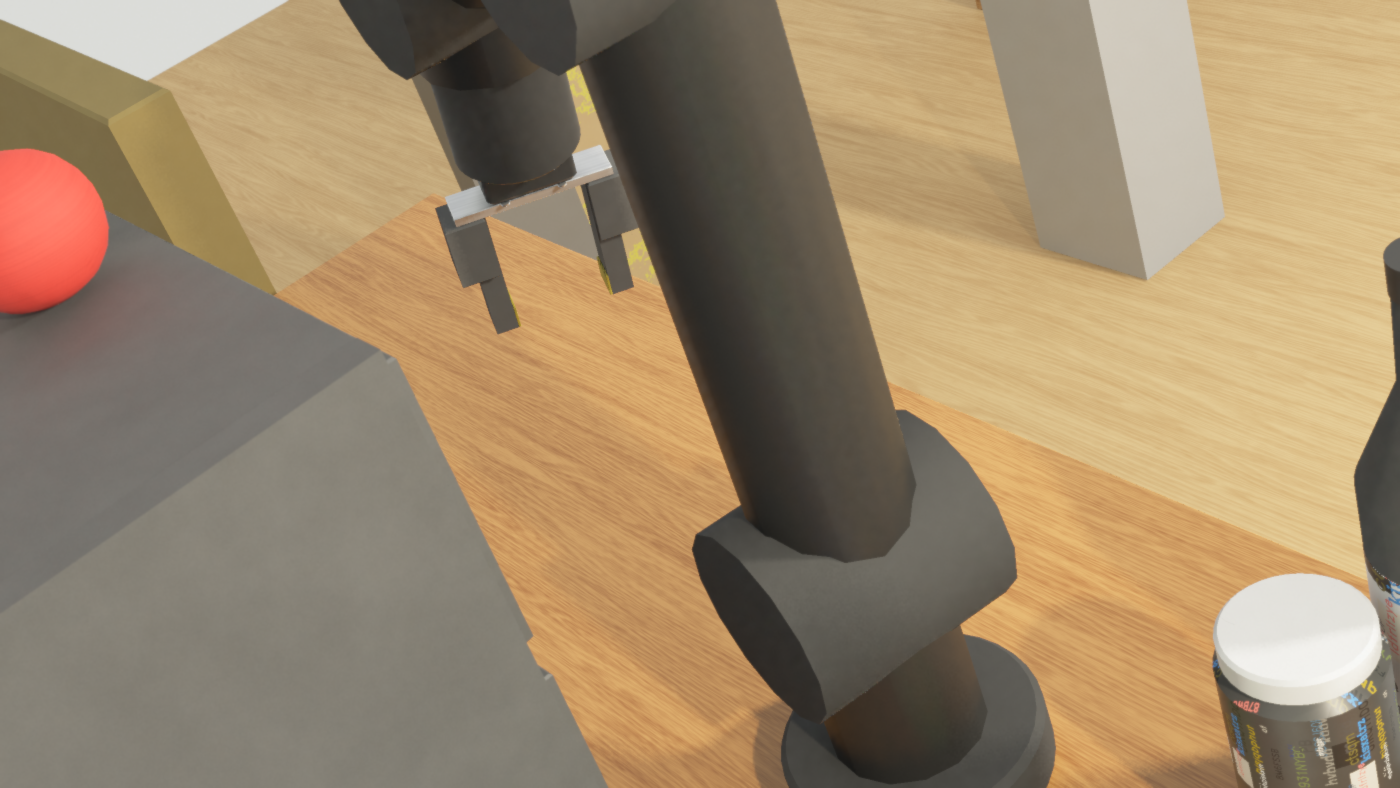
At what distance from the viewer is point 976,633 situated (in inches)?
42.04

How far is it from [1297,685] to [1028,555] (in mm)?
337

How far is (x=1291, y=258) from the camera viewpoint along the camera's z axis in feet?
8.787

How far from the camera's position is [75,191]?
66.2cm

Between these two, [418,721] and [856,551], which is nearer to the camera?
[418,721]

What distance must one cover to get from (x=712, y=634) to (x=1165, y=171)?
1.759 metres

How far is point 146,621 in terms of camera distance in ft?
1.810

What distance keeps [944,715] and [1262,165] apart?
217.8 centimetres

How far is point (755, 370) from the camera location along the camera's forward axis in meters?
0.795

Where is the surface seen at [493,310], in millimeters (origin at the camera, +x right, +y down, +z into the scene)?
(-123, -50, 1092)

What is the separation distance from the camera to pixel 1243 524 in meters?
2.268

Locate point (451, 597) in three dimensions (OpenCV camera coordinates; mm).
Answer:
(-84, 69, 621)

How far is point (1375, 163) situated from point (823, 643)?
223.3cm

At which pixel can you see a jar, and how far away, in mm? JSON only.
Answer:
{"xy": [1306, 686], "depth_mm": 774}

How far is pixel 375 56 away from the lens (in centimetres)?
451.3

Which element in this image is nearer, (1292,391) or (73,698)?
(73,698)

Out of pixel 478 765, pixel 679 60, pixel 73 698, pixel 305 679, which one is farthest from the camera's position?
pixel 679 60

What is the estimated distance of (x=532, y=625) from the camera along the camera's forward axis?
1.201 m
